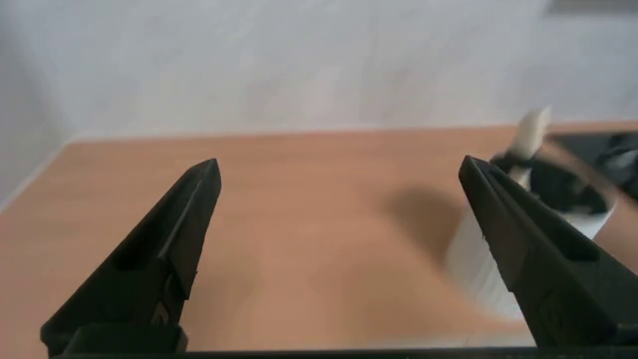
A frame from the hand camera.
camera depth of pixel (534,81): 96.3 centimetres
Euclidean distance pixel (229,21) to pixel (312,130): 34.6 centimetres
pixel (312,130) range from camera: 93.6 centimetres
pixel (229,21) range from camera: 77.0 centimetres
